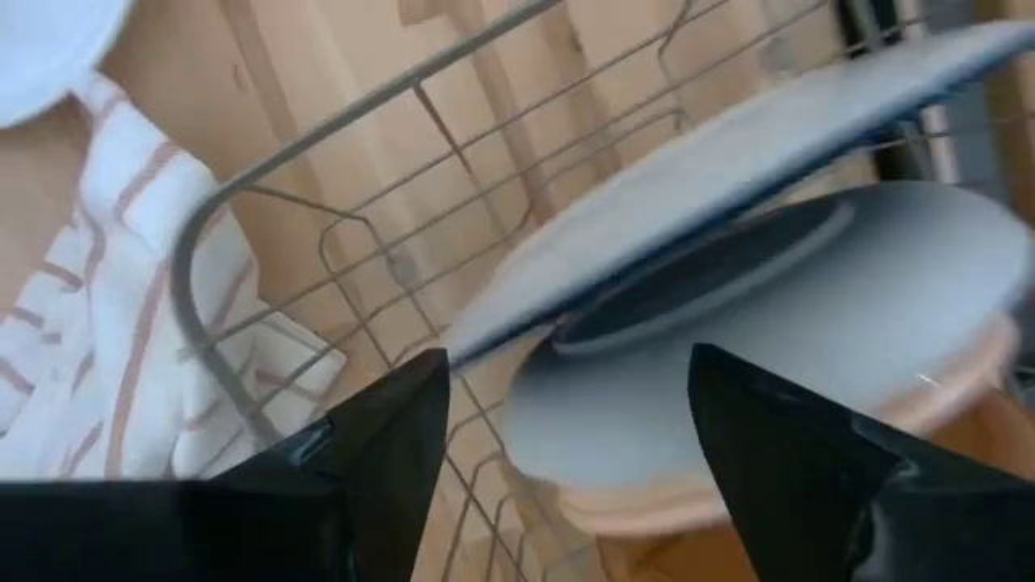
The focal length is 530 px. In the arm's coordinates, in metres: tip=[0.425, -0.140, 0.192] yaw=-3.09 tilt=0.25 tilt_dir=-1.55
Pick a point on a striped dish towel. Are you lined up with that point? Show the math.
Striped dish towel: pixel (117, 411)
Going straight down, the gripper lands at: (532, 285)
Gap right in the image ≈ -0.191 m
Gap up in the image ≈ -0.050 m
Image right, in the arm's axes = (cos(yaw), sin(yaw)) = (cos(-3.09), sin(-3.09)) = (-0.999, -0.052)
Image up, in the arm's axes = (-sin(yaw), cos(yaw)) = (0.052, -0.999)
Move = gap right × image right + gap up × image up = -0.191 × (-0.999, -0.052) + (-0.050) × (0.052, -0.999) = (0.188, 0.060) m
New position = tip + move = (0.425, -0.140) + (0.188, 0.060) = (0.613, -0.080) m
Distance to move = √(0.188² + 0.060²) = 0.197 m
Lined up (within 0.02 m)? 0.197 ≥ 0.02, so no
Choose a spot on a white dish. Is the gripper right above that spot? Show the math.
White dish: pixel (890, 267)
Going straight down, the gripper lands at: (532, 285)
Gap right in the image ≈ 0.095 m
Gap up in the image ≈ 0.021 m
Image right, in the arm's axes = (cos(yaw), sin(yaw)) = (cos(-3.09), sin(-3.09)) = (-0.999, -0.052)
Image up, in the arm's axes = (-sin(yaw), cos(yaw)) = (0.052, -0.999)
Move = gap right × image right + gap up × image up = 0.095 × (-0.999, -0.052) + 0.021 × (0.052, -0.999) = (-0.094, -0.026) m
New position = tip + move = (0.425, -0.140) + (-0.094, -0.026) = (0.331, -0.166) m
Distance to move = √((-0.094)² + (-0.026)²) = 0.098 m
Lined up (within 0.02 m)? 0.098 ≥ 0.02, so no
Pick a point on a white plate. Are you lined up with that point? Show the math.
White plate: pixel (59, 33)
Going straight down, the gripper lands at: (532, 285)
Gap right in the image ≈ -0.253 m
Gap up in the image ≈ 0.136 m
Image right, in the arm's axes = (cos(yaw), sin(yaw)) = (cos(-3.09), sin(-3.09)) = (-0.999, -0.052)
Image up, in the arm's axes = (-sin(yaw), cos(yaw)) = (0.052, -0.999)
Move = gap right × image right + gap up × image up = -0.253 × (-0.999, -0.052) + 0.136 × (0.052, -0.999) = (0.260, -0.123) m
New position = tip + move = (0.425, -0.140) + (0.260, -0.123) = (0.685, -0.263) m
Distance to move = √(0.260² + (-0.123)²) = 0.288 m
Lined up (within 0.02 m)? 0.288 ≥ 0.02, so no
